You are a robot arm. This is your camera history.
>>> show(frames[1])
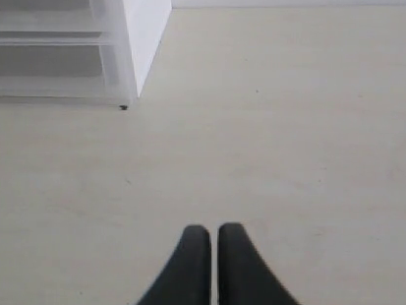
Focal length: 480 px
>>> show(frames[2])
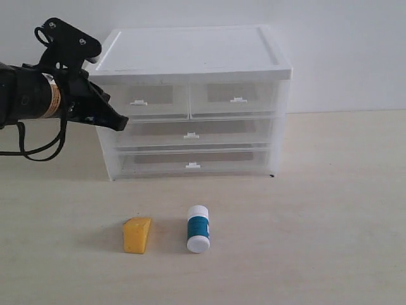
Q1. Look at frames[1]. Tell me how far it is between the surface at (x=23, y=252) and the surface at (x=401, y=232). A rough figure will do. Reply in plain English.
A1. approx 26 centimeters

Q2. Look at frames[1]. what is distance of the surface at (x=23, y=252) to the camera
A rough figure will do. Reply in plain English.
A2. 35 centimeters from the camera.

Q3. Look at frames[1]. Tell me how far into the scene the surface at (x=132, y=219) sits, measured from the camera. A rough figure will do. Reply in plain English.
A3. Roughly 36 centimeters.

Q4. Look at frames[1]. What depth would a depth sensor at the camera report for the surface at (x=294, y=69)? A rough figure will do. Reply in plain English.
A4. Roughly 53 centimeters from the viewpoint.

